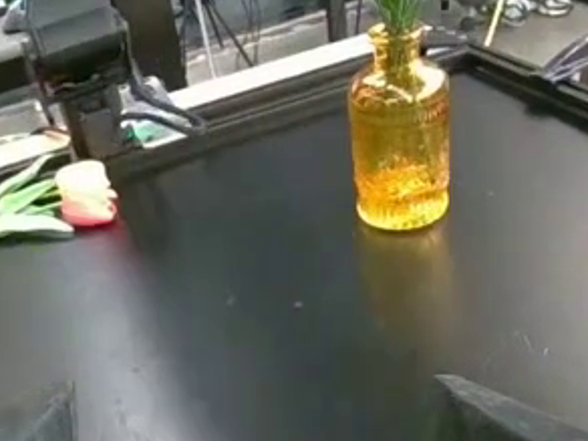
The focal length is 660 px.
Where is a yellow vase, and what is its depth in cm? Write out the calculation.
Position in the image: (399, 93)
Edge pixels: (398, 33), (398, 230)
Span in the image = 230 − 33 = 197 px
True span ≈ 12.7 cm
Distance from the camera = focal length × true span ÷ span in the image = 660 × 12.7 ÷ 197 = 42.5 cm
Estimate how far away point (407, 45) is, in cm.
39.0
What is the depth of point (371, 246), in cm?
44.6
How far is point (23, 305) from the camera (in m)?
0.48
